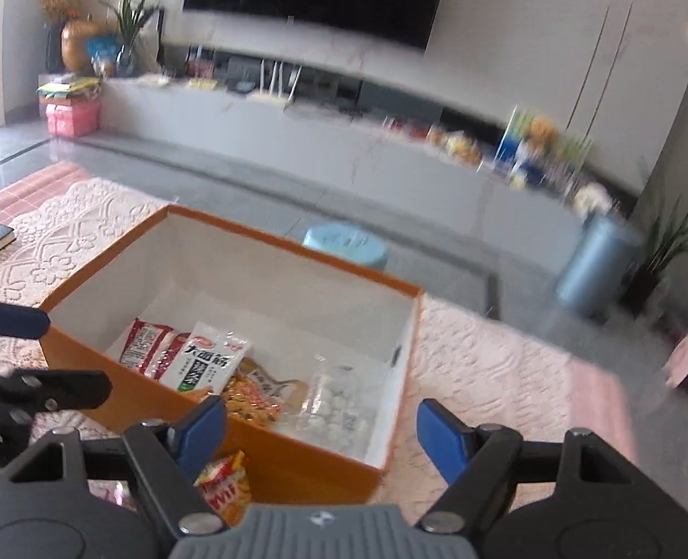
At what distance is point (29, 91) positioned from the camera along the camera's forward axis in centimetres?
188.3

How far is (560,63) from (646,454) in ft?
5.026

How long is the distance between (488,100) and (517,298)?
34.02 inches

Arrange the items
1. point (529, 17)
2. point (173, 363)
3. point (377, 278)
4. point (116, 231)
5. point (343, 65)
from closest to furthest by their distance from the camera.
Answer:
point (173, 363) → point (377, 278) → point (116, 231) → point (529, 17) → point (343, 65)

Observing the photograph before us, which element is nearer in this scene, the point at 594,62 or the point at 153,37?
the point at 594,62

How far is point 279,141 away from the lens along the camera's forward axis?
5.604 ft

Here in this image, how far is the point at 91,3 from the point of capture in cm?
163.9

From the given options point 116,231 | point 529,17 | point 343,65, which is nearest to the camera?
point 116,231

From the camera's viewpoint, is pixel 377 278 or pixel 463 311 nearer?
pixel 377 278

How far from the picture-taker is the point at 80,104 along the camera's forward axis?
166.8cm

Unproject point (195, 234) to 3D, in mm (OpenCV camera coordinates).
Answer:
(-162, -51, 430)

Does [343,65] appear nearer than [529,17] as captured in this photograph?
No

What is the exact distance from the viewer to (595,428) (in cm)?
45.4

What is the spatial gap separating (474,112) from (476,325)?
1.412 meters

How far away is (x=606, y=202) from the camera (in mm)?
1464

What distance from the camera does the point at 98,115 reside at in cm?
182.8

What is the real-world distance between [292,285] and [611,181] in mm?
1819

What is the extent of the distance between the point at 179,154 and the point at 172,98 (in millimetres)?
285

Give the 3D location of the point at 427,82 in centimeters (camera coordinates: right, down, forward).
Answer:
(37.0, -86.7, 163.5)

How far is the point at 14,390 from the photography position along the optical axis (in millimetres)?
104

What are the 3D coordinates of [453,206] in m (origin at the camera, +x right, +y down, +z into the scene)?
(0.457, -0.305, 1.656)

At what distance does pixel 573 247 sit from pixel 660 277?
1.778 feet

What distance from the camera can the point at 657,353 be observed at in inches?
55.96
